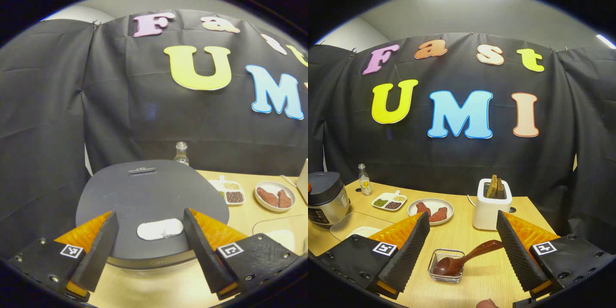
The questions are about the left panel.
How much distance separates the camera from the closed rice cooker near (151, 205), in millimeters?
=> 172 mm
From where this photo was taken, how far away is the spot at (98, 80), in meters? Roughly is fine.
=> 0.68 m
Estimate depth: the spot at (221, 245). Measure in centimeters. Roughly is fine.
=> 7 cm
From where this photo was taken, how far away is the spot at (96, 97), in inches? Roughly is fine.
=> 29 in
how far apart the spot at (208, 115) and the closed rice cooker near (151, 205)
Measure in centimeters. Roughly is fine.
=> 58 cm
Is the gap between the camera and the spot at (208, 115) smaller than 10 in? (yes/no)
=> no
